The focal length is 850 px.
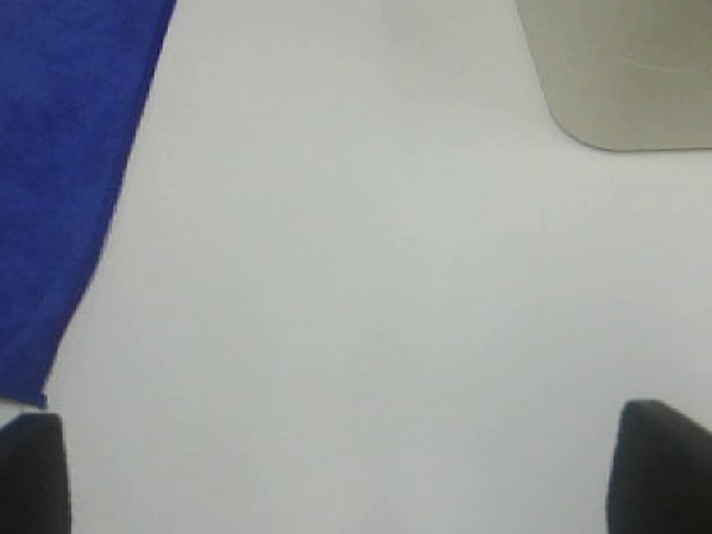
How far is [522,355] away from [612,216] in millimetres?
86

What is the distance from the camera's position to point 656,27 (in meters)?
0.315

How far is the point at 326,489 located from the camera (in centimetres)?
31.9

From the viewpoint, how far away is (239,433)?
328 millimetres

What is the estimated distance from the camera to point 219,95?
0.410 metres

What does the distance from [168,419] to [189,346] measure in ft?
0.102

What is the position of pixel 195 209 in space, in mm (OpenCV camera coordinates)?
(-72, -26, 376)

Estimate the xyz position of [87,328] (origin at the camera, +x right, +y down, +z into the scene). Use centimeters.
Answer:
(-11.0, 2.5, 34.5)

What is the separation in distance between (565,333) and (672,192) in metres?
0.095

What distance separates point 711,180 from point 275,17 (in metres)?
0.229

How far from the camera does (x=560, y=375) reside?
0.348 metres

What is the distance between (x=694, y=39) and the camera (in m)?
0.322

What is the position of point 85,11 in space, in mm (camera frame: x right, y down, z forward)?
(-142, -134, 440)

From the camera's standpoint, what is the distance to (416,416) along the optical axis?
0.335 meters

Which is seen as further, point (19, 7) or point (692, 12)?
point (19, 7)

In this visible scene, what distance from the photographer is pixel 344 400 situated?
0.337 metres

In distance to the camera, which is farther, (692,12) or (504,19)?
(504,19)

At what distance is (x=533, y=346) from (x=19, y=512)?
276 mm

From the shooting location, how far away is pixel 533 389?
0.344 meters

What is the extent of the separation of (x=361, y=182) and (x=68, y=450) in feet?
0.558
